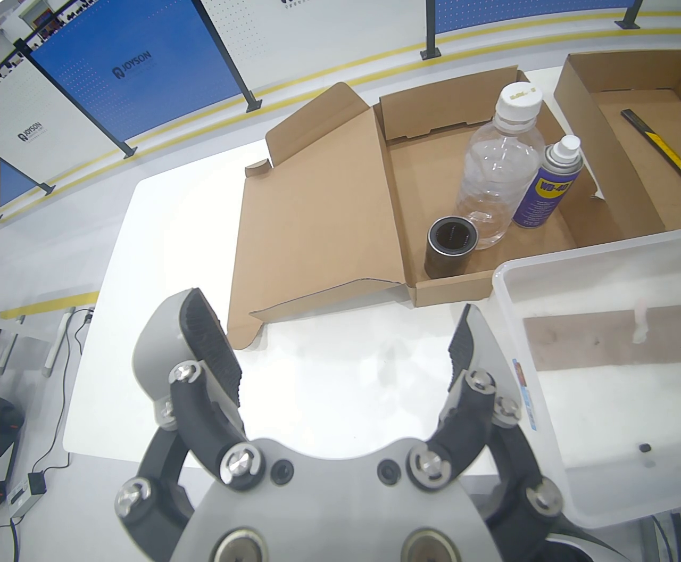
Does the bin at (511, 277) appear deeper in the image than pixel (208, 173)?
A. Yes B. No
B
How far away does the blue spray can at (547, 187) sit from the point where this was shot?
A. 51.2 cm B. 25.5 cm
B
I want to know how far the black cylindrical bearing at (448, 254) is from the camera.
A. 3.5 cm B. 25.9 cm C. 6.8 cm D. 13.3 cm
B
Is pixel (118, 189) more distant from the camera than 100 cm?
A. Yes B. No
A
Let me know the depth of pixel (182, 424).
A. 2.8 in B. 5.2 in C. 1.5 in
A
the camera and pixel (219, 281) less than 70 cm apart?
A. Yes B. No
A
